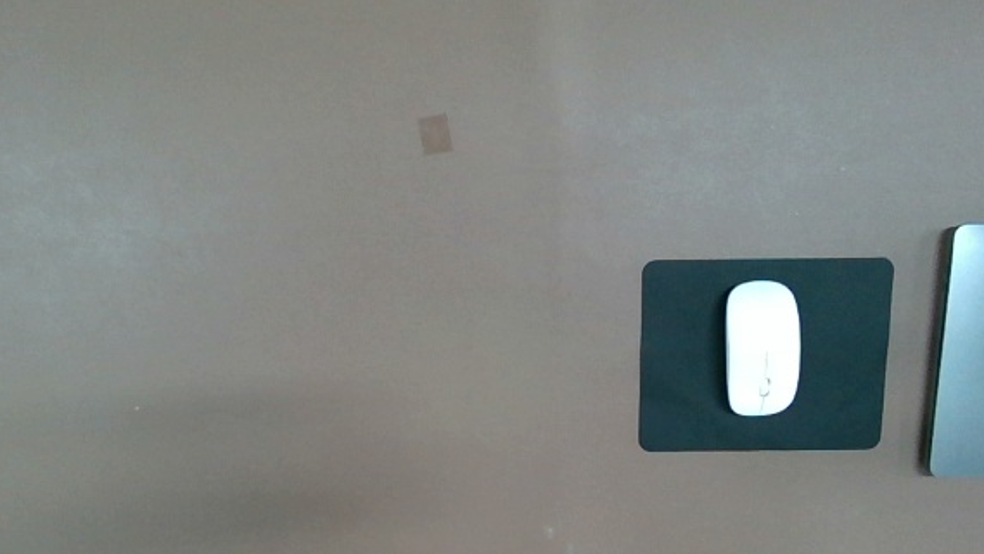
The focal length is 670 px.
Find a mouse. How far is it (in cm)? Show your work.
Pixel: (761, 350)
Opposite edges: (763, 281), (763, 416)
Size in pixels = 416 - 281 = 135 px
Actual size ≈ 11.1 cm
Distance = focal length * actual size / size in pixels = 670 * 11.1 / 135 = 55.1 cm
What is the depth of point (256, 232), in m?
0.56
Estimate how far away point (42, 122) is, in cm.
54.9
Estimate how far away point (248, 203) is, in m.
0.56
